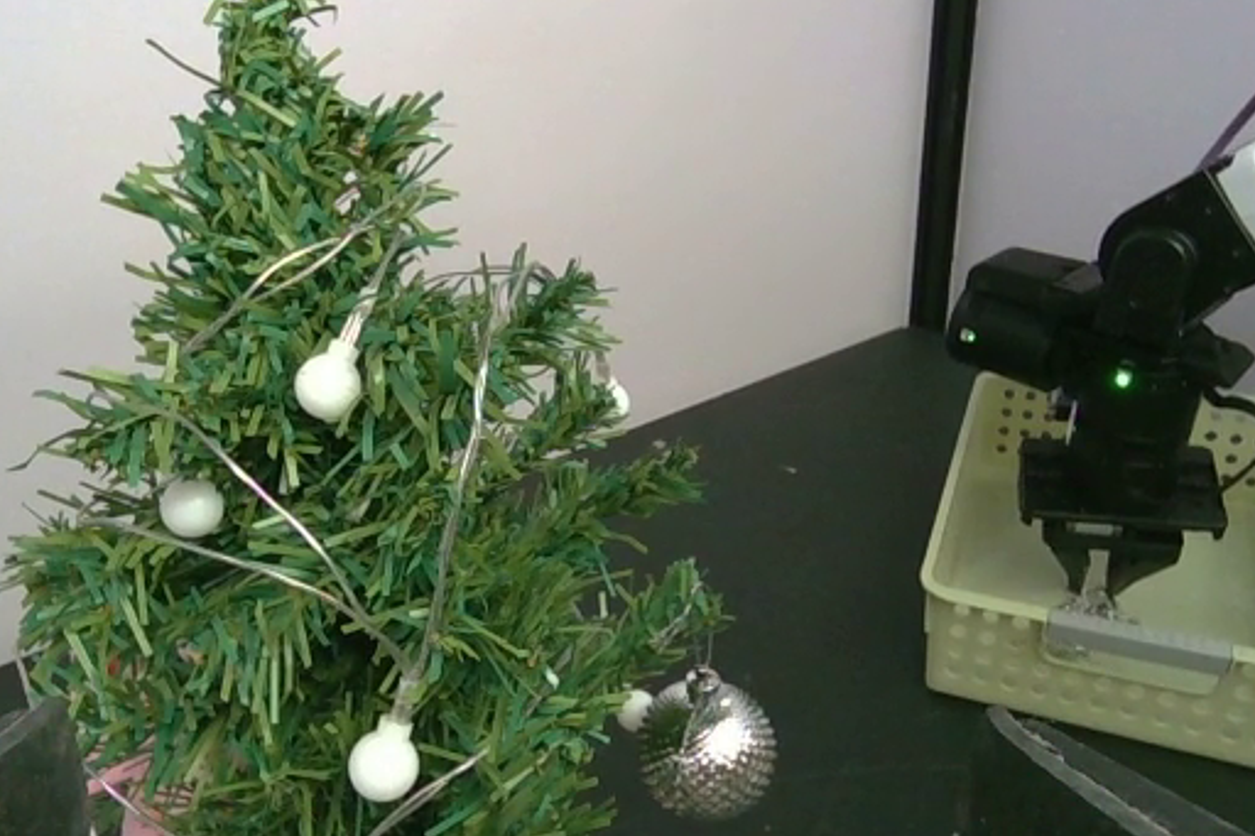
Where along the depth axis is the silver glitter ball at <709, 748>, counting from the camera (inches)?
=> about 12.4 in
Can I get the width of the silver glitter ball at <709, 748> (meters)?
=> about 0.045 m
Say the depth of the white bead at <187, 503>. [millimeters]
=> about 235 mm
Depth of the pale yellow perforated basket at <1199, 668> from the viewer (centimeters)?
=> about 46.5 cm
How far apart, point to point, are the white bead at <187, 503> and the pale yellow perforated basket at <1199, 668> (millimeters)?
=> about 483 mm
